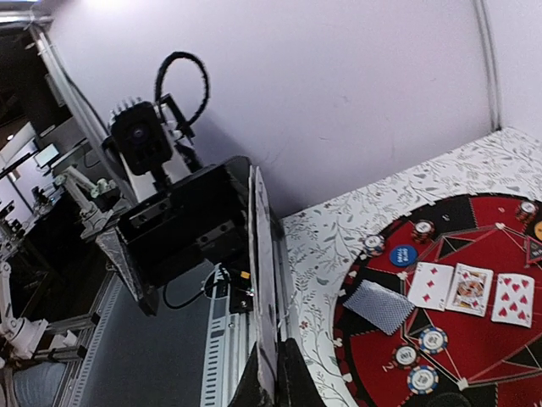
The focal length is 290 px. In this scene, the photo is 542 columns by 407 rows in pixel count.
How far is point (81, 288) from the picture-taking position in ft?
7.974

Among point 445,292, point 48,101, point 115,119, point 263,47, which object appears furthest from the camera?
point 48,101

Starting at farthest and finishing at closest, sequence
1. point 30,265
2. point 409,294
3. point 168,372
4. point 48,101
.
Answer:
point 30,265, point 48,101, point 168,372, point 409,294

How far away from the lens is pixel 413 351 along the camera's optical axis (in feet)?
1.037

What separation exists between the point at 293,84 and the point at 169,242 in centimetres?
50.1

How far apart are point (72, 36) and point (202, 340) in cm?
73.6

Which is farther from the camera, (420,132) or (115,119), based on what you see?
(420,132)

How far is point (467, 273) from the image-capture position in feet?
1.206

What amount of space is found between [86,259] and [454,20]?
12.517 ft

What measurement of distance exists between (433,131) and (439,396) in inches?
25.20

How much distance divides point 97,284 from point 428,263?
111.27 inches

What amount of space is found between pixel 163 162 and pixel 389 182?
0.568 metres

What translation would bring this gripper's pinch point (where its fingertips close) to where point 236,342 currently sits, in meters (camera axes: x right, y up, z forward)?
(-0.062, -0.188, 0.356)

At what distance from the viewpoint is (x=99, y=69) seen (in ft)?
1.796

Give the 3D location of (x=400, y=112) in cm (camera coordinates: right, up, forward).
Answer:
(32.1, 22.2, 64.9)

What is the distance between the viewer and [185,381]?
414 mm

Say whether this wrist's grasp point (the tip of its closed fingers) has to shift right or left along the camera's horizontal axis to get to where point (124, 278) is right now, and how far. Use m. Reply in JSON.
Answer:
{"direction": "left", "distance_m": 0.092}

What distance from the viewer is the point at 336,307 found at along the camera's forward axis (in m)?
0.435

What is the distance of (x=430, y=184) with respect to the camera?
57.3cm

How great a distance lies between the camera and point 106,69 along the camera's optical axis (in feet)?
1.803

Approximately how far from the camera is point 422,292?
1.252ft

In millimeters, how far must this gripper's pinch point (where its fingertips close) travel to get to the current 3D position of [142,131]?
163

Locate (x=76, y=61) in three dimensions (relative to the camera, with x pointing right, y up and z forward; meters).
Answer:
(-0.470, 0.336, 0.528)

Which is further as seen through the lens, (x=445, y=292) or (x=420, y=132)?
(x=420, y=132)

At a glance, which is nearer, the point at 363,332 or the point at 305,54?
the point at 363,332

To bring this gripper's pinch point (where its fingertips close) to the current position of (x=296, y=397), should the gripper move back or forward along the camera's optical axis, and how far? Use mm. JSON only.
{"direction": "back", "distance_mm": 34}

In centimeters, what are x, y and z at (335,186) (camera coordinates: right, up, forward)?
(16.7, 3.8, 74.8)
